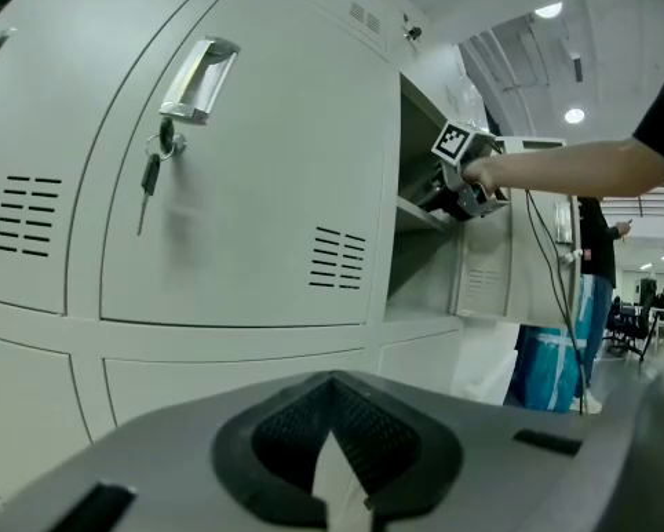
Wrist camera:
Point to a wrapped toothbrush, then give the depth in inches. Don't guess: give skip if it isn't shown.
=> skip
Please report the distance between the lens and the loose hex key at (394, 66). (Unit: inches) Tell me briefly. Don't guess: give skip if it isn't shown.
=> skip
Give a pixel on a key, and its distance along the optical axis in inches. Don't guess: give skip if it isn't shown.
=> (148, 174), 3.7 inches
